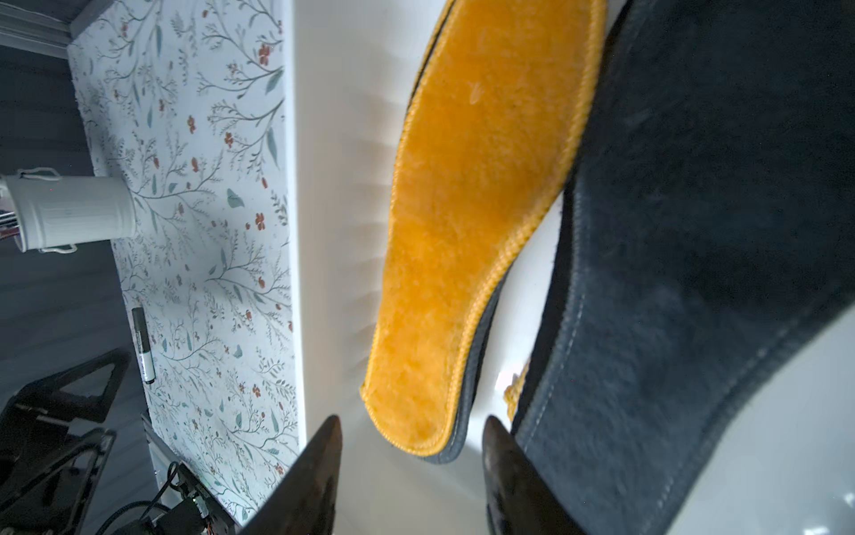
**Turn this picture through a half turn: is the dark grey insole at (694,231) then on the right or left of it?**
left

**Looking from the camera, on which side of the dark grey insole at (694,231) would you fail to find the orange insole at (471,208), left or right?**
right

